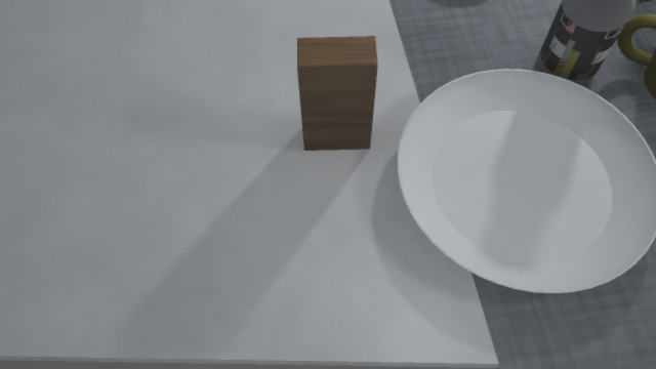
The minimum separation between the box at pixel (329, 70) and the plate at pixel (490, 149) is 2.1 centimeters.
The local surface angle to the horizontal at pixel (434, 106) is 39 deg.
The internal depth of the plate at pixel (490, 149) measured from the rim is 1.8 centimeters.
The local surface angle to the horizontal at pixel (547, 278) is 32 deg.
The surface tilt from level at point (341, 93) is 90 deg.
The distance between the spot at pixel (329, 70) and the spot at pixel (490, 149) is 14.8 centimeters.
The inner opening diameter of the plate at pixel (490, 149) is 17.8 centimeters.
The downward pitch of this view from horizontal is 60 deg.
